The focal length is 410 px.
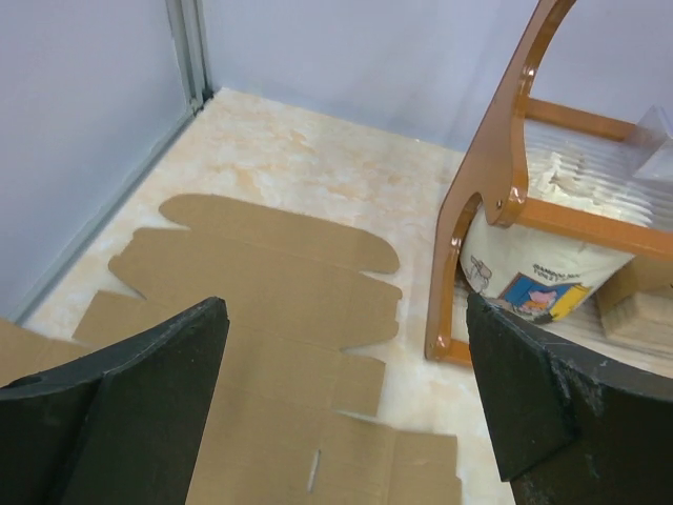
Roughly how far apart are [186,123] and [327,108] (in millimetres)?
188

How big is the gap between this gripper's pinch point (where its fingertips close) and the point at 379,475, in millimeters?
214

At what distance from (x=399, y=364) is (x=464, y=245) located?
0.123 metres

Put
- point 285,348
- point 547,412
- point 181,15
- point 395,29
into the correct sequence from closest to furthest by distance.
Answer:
point 547,412 < point 285,348 < point 395,29 < point 181,15

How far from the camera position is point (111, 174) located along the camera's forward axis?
0.464 m

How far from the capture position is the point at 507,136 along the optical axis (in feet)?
0.949

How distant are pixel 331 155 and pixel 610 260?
12.80 inches

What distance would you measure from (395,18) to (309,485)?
464 millimetres

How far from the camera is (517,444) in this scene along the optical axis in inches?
4.07

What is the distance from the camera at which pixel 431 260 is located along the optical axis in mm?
431

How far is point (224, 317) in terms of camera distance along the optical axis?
147 millimetres

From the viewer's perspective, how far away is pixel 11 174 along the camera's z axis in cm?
34.2

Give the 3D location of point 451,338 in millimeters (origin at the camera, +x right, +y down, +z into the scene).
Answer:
(101, 78, 377)

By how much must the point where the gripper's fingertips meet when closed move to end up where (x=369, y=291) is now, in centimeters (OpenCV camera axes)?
(2.6, 1.8, 24.5)

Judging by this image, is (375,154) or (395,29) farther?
(375,154)

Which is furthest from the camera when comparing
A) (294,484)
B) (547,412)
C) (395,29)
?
(395,29)

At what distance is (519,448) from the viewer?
0.102 metres

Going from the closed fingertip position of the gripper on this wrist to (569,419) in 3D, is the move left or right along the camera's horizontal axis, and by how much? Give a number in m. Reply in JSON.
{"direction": "right", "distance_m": 0.043}

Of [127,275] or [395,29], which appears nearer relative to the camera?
[127,275]

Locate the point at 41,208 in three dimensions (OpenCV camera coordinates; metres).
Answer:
(-0.282, -0.042, 0.381)

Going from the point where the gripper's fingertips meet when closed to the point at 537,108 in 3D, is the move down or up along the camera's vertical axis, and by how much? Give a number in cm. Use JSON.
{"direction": "up", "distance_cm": 14.0}

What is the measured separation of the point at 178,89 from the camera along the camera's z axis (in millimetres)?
550

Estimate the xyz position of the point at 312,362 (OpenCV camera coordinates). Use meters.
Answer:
(-0.025, 0.092, 0.348)

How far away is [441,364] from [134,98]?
0.441 metres

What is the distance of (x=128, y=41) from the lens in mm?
434

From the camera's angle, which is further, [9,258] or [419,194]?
[419,194]

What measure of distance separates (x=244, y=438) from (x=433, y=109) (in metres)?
0.433
